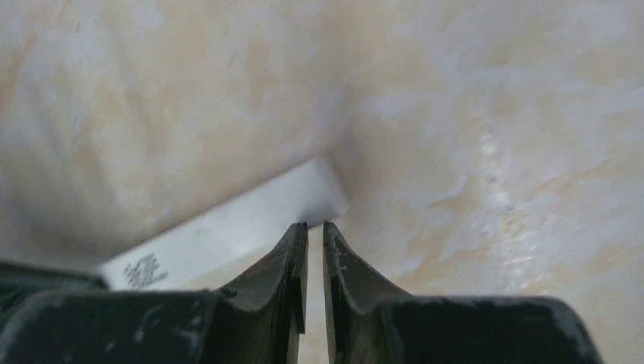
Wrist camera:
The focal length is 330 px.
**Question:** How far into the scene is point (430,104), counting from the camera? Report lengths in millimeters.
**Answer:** 155 millimeters

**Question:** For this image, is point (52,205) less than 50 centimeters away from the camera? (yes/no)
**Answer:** Yes

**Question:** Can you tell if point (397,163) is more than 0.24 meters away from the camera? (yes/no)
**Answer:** No

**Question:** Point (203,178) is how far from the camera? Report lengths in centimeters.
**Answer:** 18.9 centimeters

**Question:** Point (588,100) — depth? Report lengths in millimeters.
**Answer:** 140 millimeters

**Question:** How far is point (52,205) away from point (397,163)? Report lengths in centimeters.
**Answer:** 22.8 centimeters

